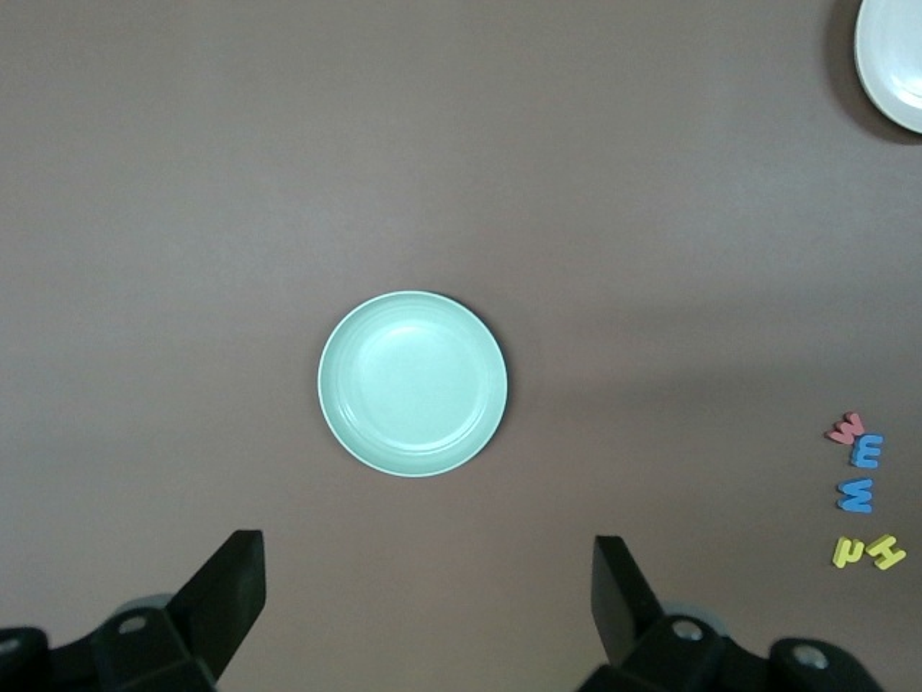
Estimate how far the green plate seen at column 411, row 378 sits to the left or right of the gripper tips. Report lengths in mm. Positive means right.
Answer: -49
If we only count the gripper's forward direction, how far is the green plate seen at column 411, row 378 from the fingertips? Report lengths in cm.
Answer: 44.4
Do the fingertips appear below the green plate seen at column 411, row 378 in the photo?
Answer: yes
